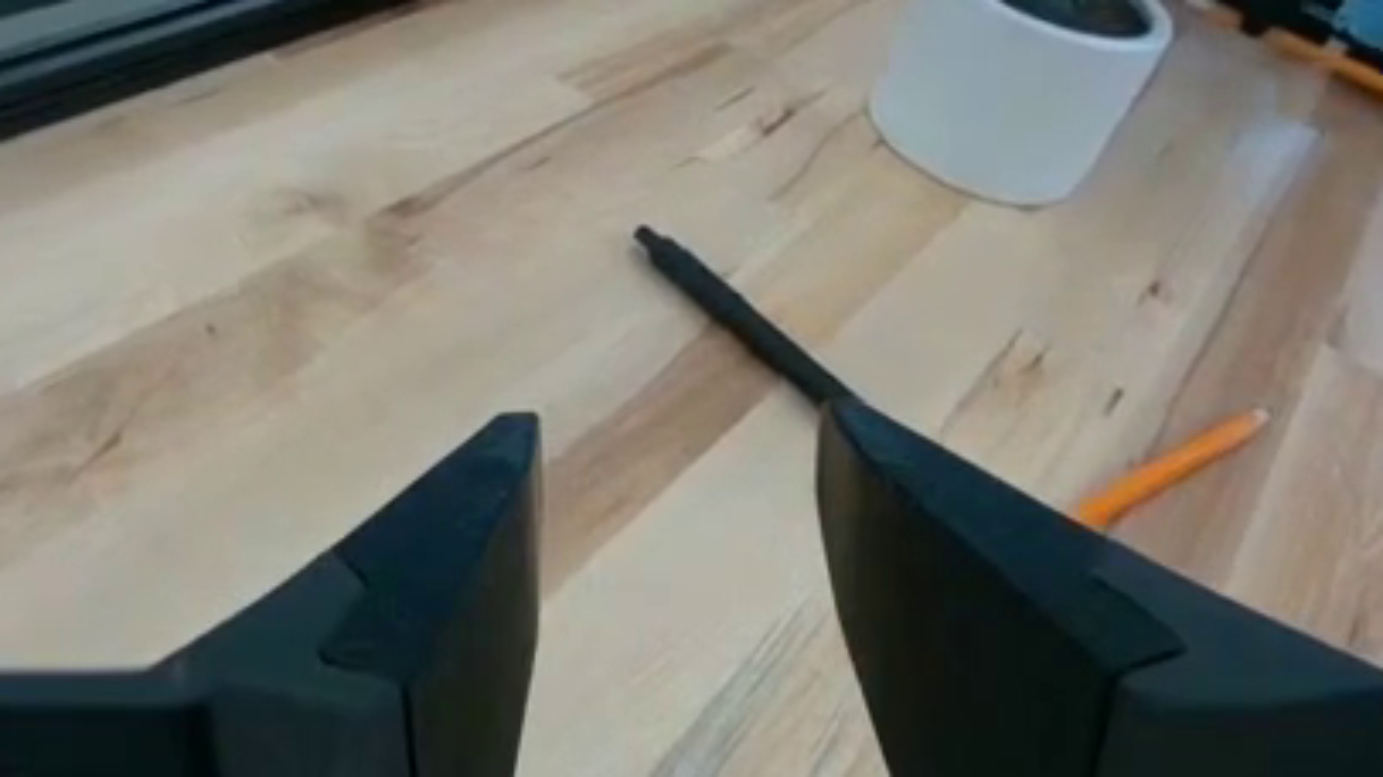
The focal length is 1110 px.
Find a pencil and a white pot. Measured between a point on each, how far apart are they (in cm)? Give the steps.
Pencil: at (1217, 441), depth ≈ 35.6 cm
White pot: at (1006, 93), depth ≈ 41.7 cm
Offset in the image plane ≈ 13.0 cm
Depth offset = 41.7 - 35.6 = 6.1 cm
Straight-line distance = √(offset in the image plane² + depth offset²) = √(13.0² + 6.1²) = 14.4 cm
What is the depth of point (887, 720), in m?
0.089
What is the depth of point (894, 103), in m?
0.461
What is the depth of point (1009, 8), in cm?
40.0
